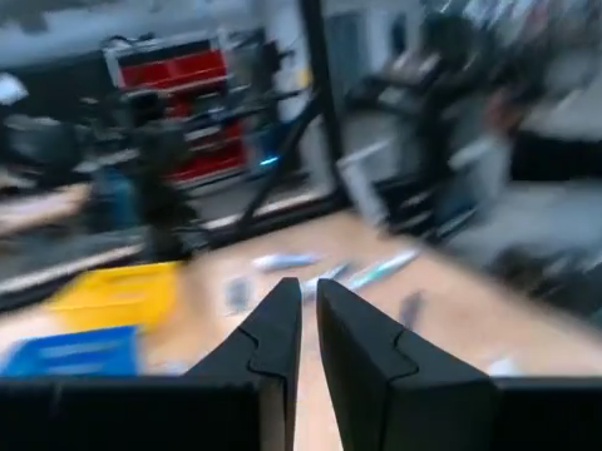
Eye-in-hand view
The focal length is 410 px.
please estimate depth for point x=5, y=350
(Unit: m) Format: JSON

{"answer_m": 0.553}

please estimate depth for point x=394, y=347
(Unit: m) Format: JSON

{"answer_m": 0.068}

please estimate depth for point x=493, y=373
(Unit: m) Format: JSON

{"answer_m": 0.363}

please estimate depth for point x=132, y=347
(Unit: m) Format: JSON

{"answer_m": 0.417}

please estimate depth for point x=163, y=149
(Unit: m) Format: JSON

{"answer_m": 0.530}

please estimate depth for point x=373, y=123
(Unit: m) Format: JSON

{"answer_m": 0.885}

